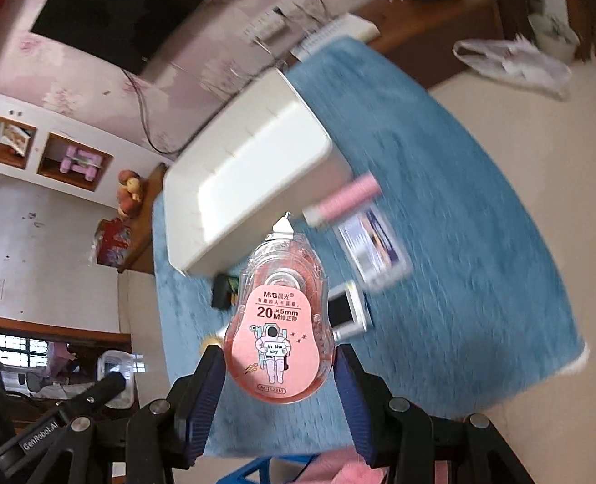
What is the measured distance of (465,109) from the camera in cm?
93.8

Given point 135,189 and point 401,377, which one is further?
point 135,189

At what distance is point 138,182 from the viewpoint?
3.969ft

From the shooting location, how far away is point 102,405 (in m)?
0.140

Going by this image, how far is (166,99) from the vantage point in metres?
1.124

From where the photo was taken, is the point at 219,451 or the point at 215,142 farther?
the point at 215,142

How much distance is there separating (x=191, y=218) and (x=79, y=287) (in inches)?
85.50

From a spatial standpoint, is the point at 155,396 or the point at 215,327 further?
the point at 155,396

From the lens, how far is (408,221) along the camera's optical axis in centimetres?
31.0

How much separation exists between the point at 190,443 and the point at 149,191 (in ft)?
4.690

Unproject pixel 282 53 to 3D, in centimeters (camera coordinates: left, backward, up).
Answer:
(5.7, -110.2, 89.4)

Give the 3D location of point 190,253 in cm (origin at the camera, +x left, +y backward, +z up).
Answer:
(18.8, -47.0, -1.7)

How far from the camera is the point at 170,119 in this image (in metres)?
1.227

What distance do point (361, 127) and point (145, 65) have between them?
106.6cm

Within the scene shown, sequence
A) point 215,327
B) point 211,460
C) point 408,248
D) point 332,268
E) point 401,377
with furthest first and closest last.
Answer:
1. point 211,460
2. point 215,327
3. point 332,268
4. point 408,248
5. point 401,377

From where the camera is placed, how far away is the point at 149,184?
127.6 cm

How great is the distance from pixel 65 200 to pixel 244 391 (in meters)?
2.800

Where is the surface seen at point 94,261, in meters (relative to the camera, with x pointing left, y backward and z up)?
(0.982, -1.099, -0.063)

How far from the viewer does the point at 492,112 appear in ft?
2.833

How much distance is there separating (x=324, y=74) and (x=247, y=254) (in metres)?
0.360

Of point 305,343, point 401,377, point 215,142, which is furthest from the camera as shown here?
point 215,142

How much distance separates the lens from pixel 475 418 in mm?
59
